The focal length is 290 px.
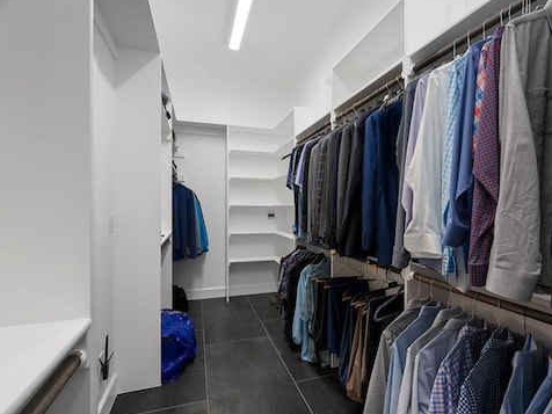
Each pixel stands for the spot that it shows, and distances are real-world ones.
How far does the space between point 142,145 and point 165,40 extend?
202 centimetres

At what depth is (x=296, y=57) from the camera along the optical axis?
356cm

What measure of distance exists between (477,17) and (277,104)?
3.46 meters

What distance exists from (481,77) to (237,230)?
11.7 ft

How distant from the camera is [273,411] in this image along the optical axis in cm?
179

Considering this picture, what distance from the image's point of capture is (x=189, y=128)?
3994 millimetres

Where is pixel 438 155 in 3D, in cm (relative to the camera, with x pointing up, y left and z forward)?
(18, -58, 97)

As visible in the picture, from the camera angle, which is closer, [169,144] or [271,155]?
[169,144]

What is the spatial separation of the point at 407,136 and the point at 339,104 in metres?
1.04

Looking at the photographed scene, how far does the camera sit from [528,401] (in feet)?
2.70

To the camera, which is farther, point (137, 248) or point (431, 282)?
point (137, 248)

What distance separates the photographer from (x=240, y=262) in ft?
13.5

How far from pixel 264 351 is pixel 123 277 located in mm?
1281

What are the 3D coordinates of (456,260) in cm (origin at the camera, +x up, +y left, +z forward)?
(-18, -60, 90)

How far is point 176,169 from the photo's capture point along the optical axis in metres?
3.93

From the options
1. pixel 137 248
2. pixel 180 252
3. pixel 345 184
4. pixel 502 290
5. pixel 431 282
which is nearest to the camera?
pixel 502 290

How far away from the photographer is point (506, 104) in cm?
72

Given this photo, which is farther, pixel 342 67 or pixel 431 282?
pixel 342 67

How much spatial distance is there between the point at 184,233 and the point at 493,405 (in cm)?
333

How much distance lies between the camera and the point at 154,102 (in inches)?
79.6

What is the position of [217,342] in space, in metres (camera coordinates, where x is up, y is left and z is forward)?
(-1.23, 0.51, 2.71)

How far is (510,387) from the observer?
806 mm

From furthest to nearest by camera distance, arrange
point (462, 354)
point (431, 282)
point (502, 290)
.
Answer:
point (431, 282), point (462, 354), point (502, 290)
